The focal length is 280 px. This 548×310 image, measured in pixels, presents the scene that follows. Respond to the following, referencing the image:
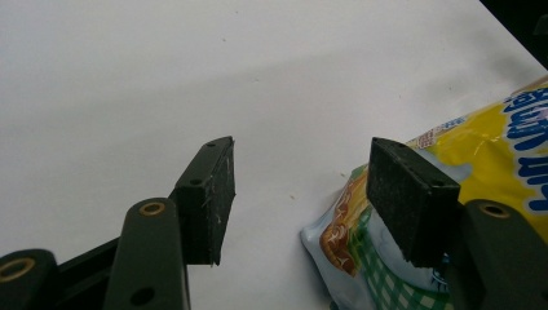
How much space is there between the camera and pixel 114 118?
0.538ft

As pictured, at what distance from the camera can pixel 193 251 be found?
0.246ft

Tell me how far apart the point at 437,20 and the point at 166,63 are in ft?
1.264

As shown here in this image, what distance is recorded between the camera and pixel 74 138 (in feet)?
0.495

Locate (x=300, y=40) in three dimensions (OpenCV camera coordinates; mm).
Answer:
(24, -106, 260)

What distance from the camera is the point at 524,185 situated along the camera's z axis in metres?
0.095

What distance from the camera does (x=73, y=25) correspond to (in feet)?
0.594

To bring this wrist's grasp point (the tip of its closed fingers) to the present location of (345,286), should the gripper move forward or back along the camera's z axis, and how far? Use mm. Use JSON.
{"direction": "forward", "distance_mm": 28}

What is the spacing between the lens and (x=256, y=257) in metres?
0.159

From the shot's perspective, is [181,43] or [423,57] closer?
[181,43]

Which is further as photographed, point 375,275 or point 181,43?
point 181,43

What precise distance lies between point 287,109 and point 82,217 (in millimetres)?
148

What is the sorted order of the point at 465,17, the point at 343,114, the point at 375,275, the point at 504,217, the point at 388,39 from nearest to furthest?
1. the point at 504,217
2. the point at 375,275
3. the point at 343,114
4. the point at 388,39
5. the point at 465,17

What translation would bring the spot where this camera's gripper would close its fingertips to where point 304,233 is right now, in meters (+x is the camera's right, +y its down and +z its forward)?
(0.009, 0.046, 0.059)

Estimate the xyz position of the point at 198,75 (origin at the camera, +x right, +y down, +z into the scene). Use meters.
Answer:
(-0.054, -0.057, 0.201)

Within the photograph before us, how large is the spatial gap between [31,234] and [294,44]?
22.7 cm

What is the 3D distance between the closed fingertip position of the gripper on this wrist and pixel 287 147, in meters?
0.090

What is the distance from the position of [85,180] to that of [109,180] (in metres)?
0.011

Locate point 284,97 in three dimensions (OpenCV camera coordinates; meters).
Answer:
(0.009, -0.046, 0.222)

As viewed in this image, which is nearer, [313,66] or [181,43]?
[181,43]

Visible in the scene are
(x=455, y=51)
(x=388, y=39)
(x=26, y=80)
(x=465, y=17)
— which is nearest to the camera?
(x=26, y=80)

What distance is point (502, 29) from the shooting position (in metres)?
0.466

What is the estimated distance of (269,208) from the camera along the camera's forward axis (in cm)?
17.6

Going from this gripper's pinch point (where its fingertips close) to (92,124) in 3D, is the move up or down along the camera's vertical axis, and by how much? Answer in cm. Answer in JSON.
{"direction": "up", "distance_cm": 1.9}

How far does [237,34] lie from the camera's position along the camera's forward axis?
0.234 m

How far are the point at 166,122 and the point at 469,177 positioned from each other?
0.161 m
